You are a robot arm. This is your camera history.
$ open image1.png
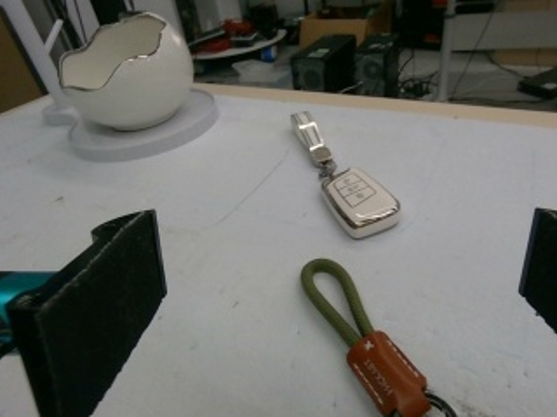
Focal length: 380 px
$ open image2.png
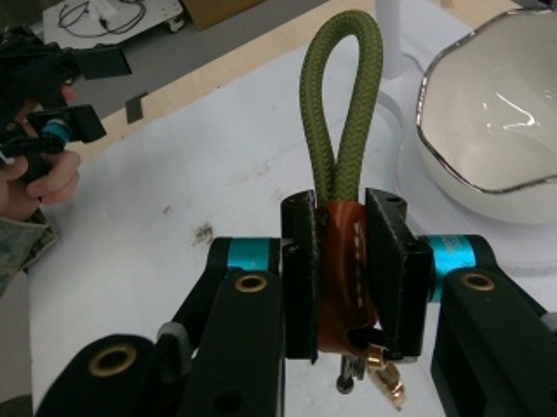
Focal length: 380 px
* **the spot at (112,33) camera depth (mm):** 1737
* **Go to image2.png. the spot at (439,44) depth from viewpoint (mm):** 382
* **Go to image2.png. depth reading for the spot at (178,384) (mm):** 62
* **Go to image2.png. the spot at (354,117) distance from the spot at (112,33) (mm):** 1956
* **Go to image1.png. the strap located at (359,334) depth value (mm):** 192
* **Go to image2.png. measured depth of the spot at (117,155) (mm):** 425
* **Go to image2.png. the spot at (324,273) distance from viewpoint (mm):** 96
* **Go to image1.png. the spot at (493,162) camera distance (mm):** 297
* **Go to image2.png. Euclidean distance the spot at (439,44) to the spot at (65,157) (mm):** 377
